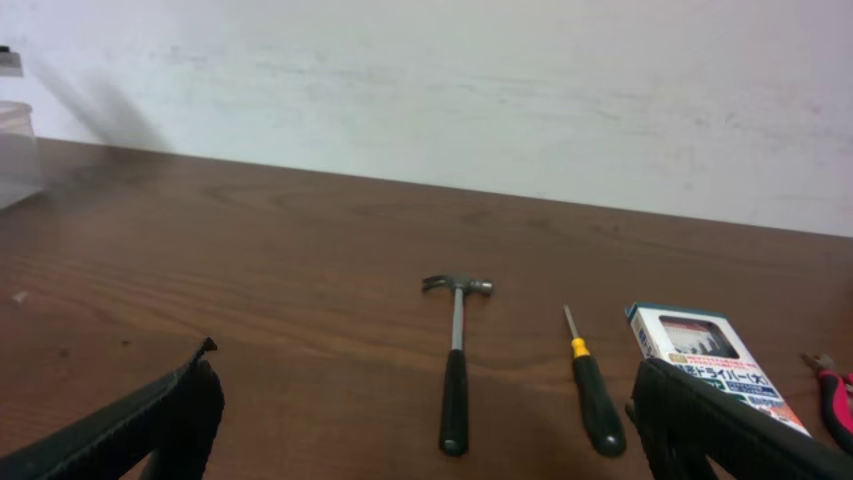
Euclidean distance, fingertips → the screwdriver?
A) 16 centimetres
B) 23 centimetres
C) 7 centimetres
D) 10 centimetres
B)

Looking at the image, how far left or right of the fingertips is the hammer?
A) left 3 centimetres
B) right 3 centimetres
B)

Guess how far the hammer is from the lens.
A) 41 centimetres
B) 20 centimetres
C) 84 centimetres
A)

